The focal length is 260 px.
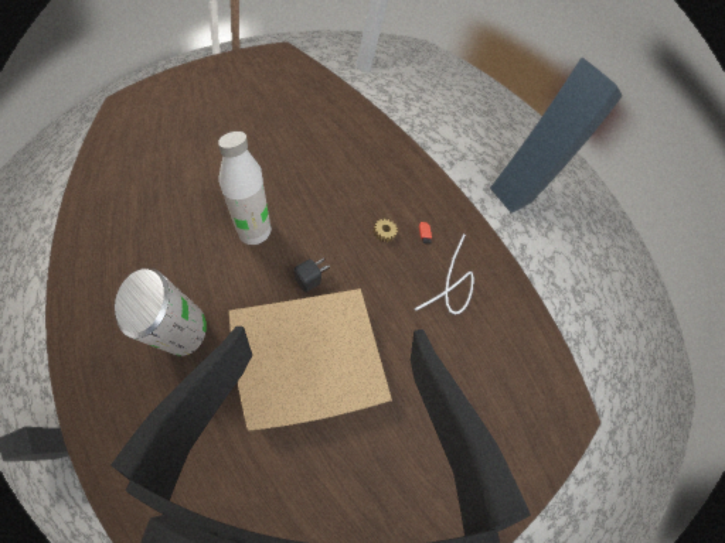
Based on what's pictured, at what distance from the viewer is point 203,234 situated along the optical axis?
34.1cm

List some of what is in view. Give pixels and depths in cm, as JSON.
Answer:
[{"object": "can", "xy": [159, 313], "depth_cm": 18.1}, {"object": "gear", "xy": [385, 226], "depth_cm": 39.7}, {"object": "box", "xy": [309, 359], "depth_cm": 25.6}, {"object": "plug", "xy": [309, 275], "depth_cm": 30.6}, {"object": "bottle", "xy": [244, 188], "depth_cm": 25.2}]

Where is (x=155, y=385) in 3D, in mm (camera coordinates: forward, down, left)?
(234, 148, 269)

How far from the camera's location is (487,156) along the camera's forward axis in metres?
1.743

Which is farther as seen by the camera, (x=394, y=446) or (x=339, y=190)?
(x=339, y=190)

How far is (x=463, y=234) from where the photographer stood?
0.434m

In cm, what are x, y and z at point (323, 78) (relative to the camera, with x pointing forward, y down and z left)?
(63.8, -60.2, 12.1)

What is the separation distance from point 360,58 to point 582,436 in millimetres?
3086

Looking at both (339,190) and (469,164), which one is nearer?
(339,190)

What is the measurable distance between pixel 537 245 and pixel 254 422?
1747mm

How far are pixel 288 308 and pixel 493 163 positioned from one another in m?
2.021

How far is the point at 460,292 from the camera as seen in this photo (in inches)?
14.91

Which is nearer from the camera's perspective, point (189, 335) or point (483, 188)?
point (189, 335)

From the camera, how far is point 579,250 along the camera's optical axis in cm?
151.1

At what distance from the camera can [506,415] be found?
301 millimetres

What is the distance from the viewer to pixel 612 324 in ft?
4.166

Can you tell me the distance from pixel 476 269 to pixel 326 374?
29.7 cm

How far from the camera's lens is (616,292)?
144.3cm
